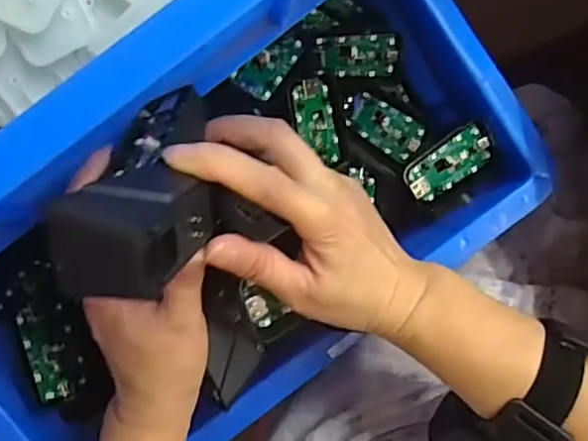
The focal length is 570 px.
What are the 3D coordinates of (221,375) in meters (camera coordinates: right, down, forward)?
(-0.041, 0.087, 0.326)

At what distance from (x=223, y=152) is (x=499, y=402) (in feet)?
0.599

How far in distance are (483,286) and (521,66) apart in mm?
359

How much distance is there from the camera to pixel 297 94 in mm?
396

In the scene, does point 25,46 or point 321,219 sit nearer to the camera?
point 321,219

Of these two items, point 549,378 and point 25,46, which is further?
point 25,46

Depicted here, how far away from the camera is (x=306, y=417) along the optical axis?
1.375ft

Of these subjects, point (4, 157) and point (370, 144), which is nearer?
point (4, 157)

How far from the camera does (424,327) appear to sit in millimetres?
288

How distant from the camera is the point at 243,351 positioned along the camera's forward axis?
1.119ft

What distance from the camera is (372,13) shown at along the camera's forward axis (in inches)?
16.96

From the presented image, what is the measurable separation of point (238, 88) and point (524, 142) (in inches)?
7.59

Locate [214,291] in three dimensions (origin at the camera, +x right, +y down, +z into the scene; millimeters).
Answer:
(-42, 38, 305)

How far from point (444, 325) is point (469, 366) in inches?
0.90

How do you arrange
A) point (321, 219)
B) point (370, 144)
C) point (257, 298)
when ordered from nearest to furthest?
1. point (321, 219)
2. point (257, 298)
3. point (370, 144)

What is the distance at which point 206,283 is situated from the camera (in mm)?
297

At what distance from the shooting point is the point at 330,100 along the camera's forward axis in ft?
1.349

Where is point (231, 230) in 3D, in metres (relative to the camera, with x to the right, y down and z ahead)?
(-0.028, 0.004, 0.263)

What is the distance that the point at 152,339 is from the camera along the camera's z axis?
0.288 m

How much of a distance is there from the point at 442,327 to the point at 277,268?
0.089 metres

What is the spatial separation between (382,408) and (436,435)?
0.075 metres

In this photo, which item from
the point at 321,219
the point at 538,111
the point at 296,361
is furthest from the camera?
the point at 538,111

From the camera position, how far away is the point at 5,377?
1.235ft
